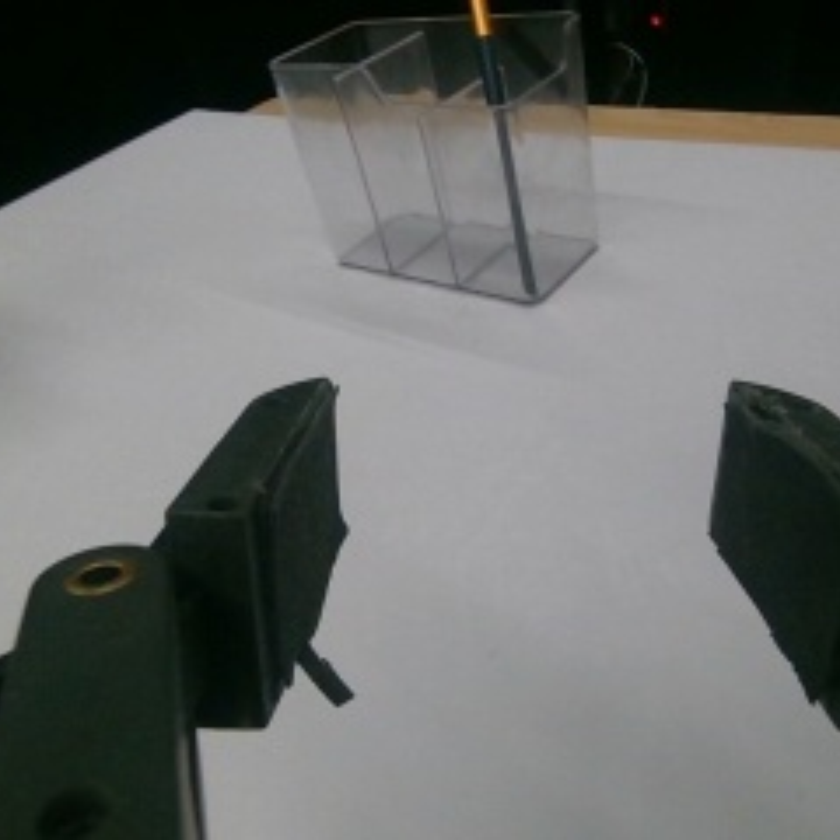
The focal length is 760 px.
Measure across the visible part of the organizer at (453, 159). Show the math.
True size: about 13.3 cm
Opposite edges: (307, 172), (590, 151)
Size in pixels = sqrt((590 - 307)^2 + (172 - 151)^2) = 284 px
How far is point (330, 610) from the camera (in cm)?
22.8
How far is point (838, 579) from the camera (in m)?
0.076
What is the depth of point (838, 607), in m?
0.076
